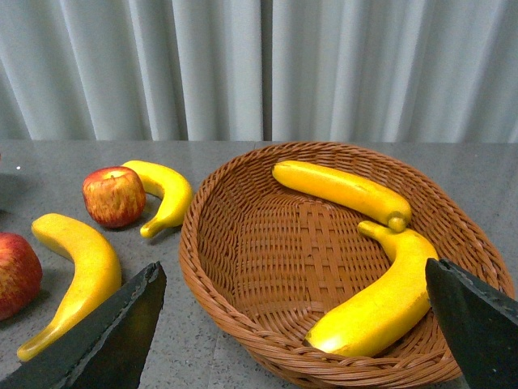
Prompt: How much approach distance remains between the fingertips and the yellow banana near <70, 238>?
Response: 18.4 cm

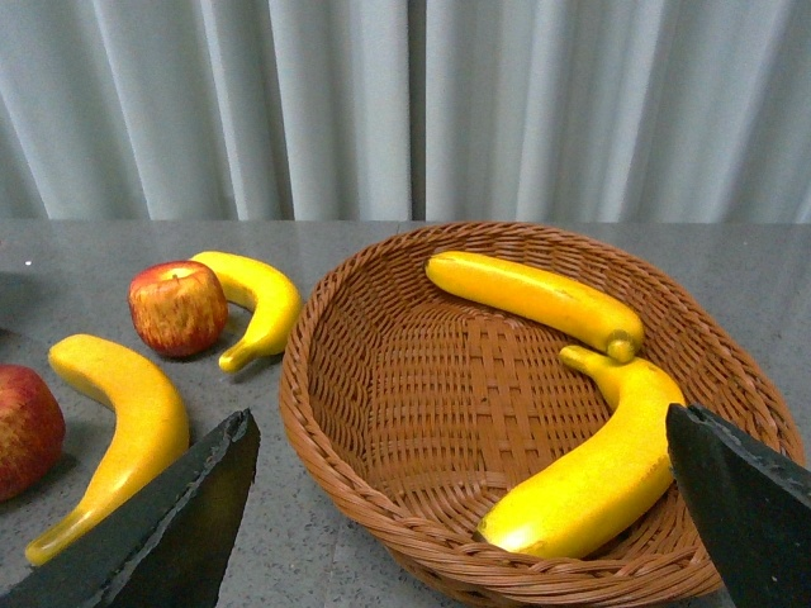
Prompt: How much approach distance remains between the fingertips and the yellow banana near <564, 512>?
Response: 6.5 cm

